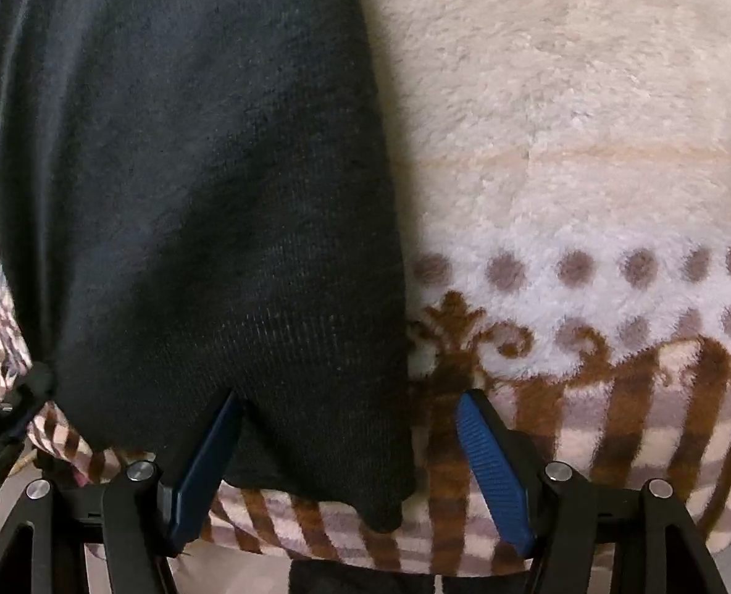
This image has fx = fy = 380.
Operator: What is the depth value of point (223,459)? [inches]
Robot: 4.0
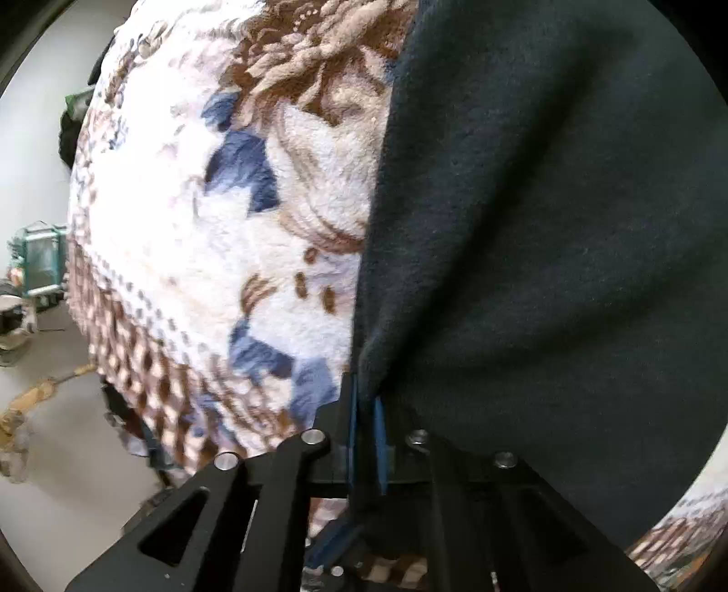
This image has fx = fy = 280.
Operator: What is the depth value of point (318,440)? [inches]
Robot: 2.5
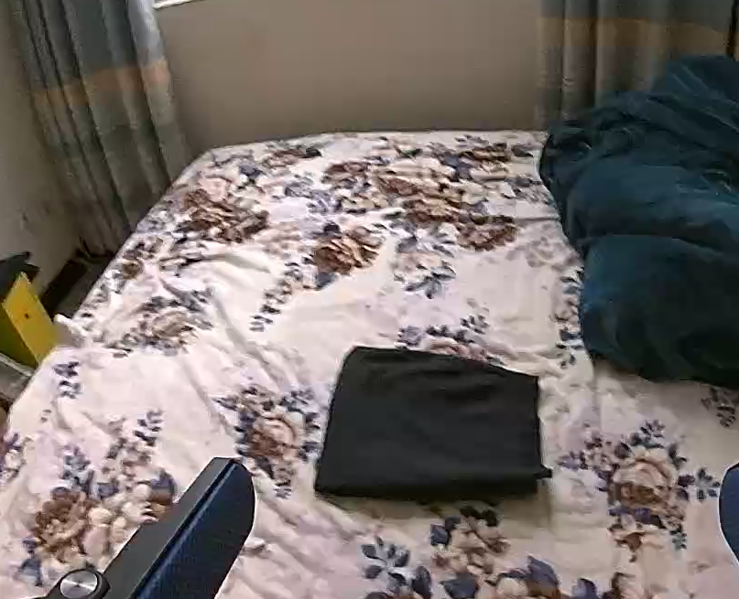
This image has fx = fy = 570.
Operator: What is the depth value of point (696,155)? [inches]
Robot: 30.4
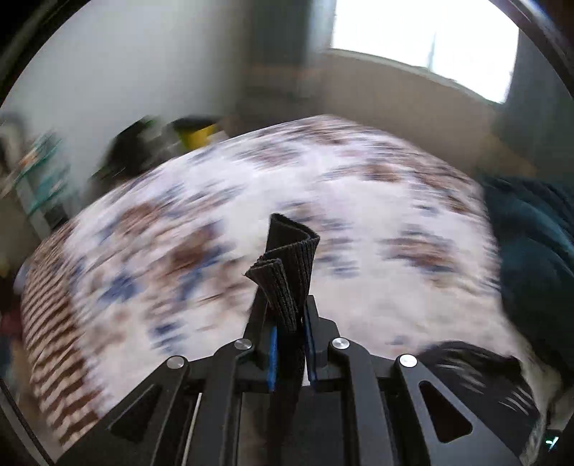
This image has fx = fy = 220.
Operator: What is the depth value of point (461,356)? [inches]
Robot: 8.8
